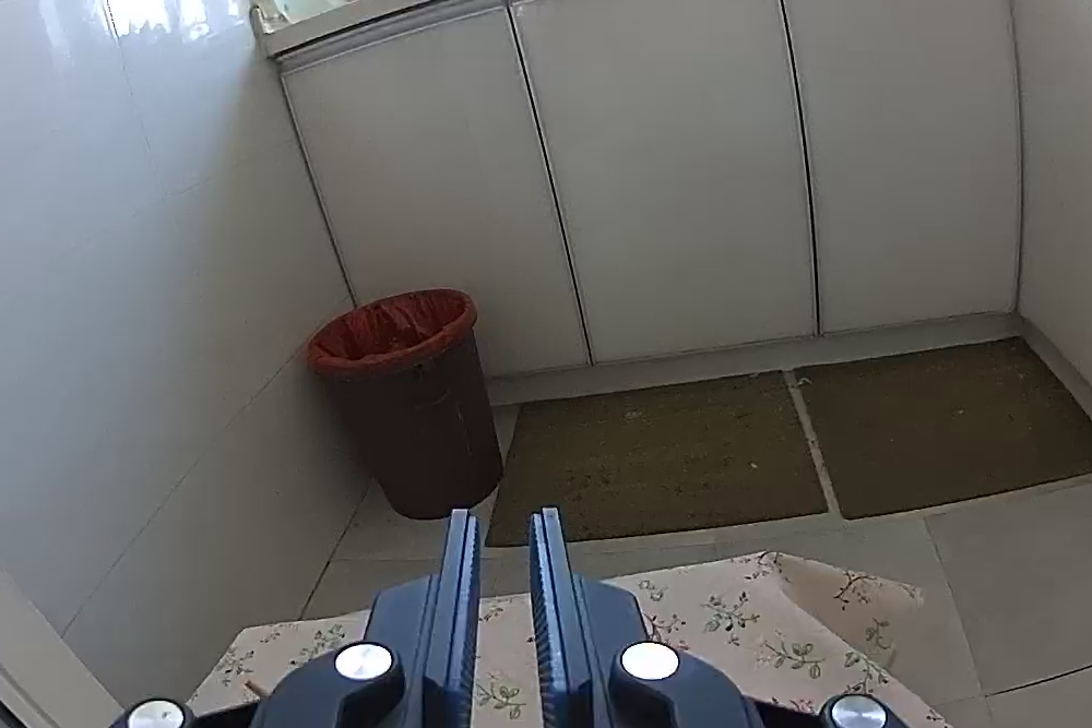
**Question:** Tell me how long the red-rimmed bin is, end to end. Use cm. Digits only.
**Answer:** 36.7

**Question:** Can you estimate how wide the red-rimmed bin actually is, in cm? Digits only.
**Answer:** 22.3

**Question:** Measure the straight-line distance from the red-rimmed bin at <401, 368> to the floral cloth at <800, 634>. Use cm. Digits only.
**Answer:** 63.9

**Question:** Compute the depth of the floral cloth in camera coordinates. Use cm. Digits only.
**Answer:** 39.8

